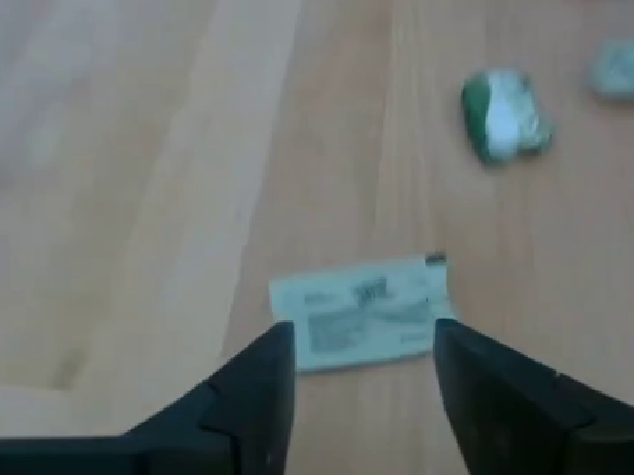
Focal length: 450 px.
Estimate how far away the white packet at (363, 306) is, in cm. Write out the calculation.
Physical size ≈ 3.5 cm
Edge pixels: (357, 264), (372, 363)
Apparent size = √((372 - 357)² + (363 - 264)²) = 100 px
Depth = focal length · physical size / apparent size = 450 · 3.5 / 100 = 15.8 cm
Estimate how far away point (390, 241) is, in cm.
16.6
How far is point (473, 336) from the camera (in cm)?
9.4
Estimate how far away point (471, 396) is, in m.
0.085
